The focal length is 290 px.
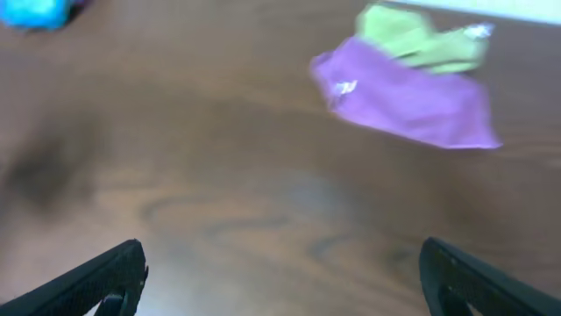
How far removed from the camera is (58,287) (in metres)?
0.063

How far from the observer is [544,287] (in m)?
0.338

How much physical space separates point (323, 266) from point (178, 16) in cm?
56.3

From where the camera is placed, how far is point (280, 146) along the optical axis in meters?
0.440

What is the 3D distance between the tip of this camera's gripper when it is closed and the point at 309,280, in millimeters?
281

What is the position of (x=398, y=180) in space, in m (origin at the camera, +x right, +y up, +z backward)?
(0.173, -0.034, -0.408)

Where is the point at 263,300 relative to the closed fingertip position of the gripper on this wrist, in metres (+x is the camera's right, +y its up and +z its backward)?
(-0.017, -0.137, -0.243)

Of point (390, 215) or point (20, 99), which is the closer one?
point (390, 215)

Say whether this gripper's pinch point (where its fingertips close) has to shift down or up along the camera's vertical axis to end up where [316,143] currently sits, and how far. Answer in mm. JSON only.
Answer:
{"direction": "up", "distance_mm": 55}

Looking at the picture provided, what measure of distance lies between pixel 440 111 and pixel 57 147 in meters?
0.604

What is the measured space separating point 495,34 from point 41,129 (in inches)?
33.17

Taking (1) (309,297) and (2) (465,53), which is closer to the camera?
(1) (309,297)

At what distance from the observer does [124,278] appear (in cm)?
8.4

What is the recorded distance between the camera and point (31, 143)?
451 mm

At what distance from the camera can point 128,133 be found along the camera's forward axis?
45.6cm

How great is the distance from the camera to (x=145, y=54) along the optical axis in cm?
54.2

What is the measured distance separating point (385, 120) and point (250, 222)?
0.259 meters

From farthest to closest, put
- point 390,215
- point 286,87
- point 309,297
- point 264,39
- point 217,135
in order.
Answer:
point 264,39, point 286,87, point 217,135, point 390,215, point 309,297

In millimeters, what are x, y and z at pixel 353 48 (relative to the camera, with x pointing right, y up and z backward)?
(128, 183, -480)

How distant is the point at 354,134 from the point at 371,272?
0.202 metres

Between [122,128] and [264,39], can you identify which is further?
[264,39]

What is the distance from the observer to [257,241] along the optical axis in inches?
14.61

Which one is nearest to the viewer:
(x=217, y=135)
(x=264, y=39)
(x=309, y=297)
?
(x=309, y=297)

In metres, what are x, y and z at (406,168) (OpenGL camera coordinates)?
(0.189, -0.017, -0.417)

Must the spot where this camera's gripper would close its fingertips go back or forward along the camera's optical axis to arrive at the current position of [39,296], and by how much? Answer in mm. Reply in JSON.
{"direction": "back", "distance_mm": 35}

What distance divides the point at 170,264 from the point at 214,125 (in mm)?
215

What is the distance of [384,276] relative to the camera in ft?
1.142
